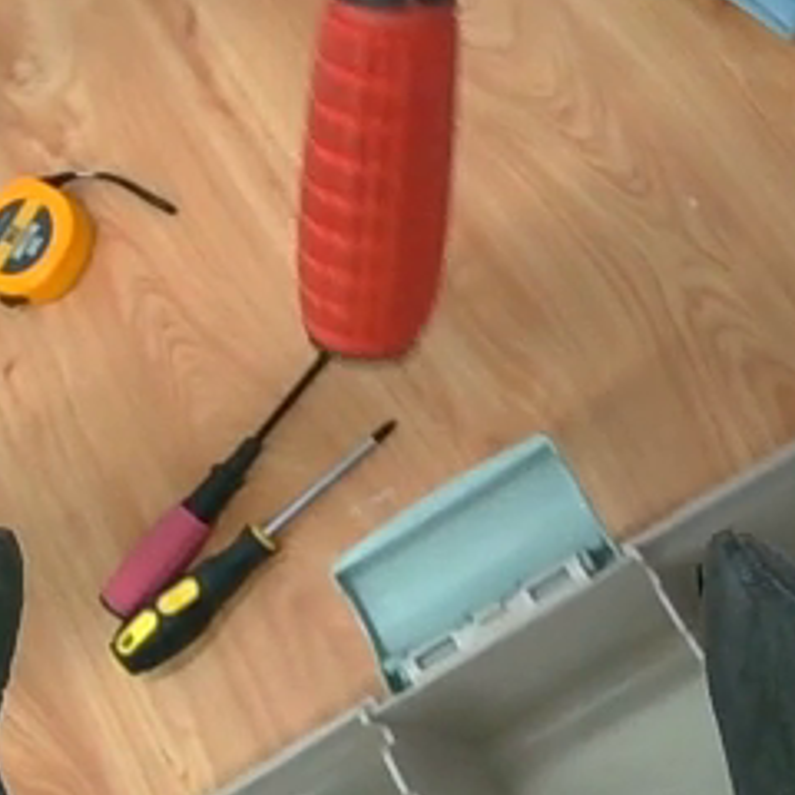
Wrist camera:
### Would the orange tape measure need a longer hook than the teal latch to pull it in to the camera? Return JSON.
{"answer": "yes"}

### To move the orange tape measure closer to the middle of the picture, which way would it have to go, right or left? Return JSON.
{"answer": "right"}

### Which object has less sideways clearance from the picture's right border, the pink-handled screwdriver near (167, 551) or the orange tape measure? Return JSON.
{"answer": "the pink-handled screwdriver"}

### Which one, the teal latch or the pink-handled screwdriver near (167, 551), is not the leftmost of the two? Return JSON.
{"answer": "the teal latch"}

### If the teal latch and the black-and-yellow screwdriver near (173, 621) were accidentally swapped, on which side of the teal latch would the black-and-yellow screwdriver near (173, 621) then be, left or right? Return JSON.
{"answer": "right"}

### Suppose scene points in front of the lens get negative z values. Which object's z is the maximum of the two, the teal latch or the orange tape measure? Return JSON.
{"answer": "the teal latch"}

